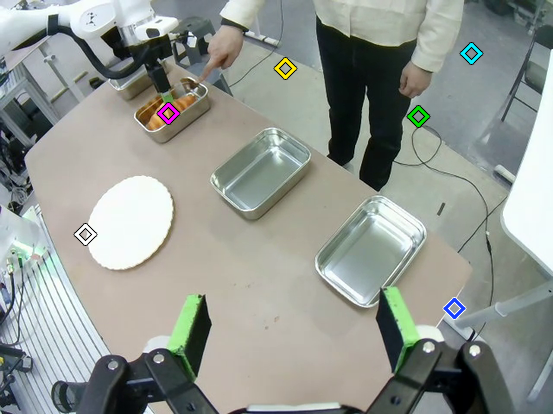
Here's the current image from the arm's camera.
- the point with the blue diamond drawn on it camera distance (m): 1.26
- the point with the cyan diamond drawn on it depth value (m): 2.08
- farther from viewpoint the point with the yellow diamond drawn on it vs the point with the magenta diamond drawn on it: point with the yellow diamond drawn on it
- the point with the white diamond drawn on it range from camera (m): 0.64
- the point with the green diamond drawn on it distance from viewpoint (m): 1.81
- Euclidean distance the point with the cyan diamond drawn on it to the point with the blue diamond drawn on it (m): 2.18
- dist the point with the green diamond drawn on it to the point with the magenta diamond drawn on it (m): 1.66
